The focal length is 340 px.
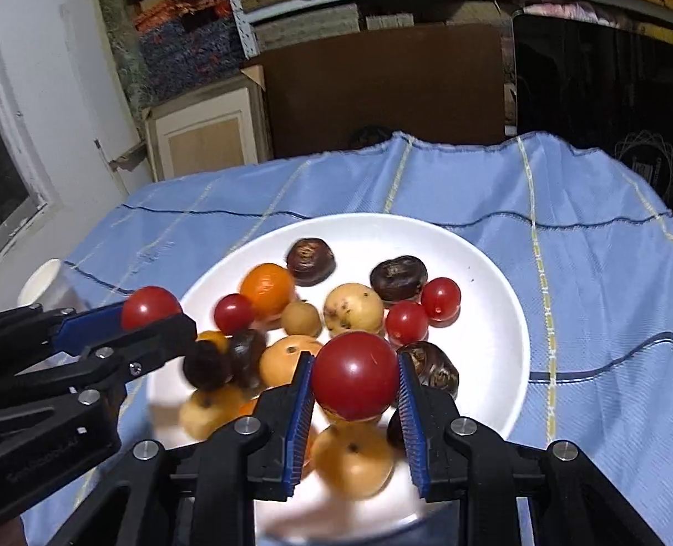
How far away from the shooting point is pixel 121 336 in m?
0.109

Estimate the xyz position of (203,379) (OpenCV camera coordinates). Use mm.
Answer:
(-78, 61, 182)

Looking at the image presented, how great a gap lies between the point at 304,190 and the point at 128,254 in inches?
10.63

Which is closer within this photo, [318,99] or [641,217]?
[641,217]

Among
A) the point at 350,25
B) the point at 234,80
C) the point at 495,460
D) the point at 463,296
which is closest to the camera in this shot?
the point at 495,460

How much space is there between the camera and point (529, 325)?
0.215 m

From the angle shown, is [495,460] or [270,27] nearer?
[495,460]

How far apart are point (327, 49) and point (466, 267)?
1057 mm

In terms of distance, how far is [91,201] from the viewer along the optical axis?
45.89 inches

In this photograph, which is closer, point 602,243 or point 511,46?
point 602,243

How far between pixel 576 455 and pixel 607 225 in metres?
0.304

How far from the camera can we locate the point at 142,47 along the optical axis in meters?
1.154

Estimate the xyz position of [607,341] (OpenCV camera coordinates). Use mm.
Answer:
(191, 49, 182)

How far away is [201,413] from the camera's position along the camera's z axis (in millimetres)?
178

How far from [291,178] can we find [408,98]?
771 millimetres

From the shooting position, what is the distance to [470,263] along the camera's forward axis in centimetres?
23.6

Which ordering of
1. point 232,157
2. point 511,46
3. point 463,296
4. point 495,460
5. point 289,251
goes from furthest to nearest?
point 232,157 → point 511,46 → point 289,251 → point 463,296 → point 495,460

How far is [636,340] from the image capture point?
16.3 cm

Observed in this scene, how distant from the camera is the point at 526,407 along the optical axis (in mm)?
174

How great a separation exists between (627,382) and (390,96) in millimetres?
1092

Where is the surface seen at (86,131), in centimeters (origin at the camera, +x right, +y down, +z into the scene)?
(-106.6, -59.3, 106.4)

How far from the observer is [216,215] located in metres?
0.439

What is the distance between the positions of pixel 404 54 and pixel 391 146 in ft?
2.411
